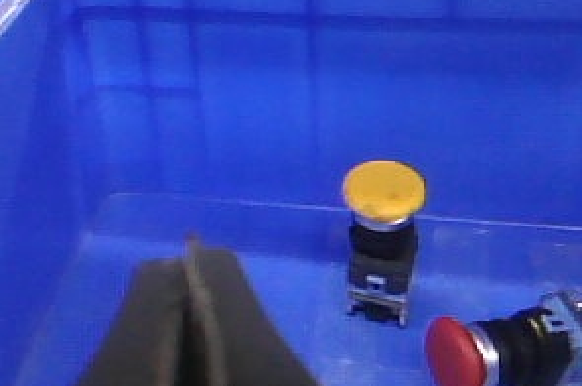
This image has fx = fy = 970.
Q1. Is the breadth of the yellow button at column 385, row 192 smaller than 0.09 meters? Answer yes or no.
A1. Yes.

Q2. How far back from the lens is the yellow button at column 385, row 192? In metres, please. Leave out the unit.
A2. 0.457

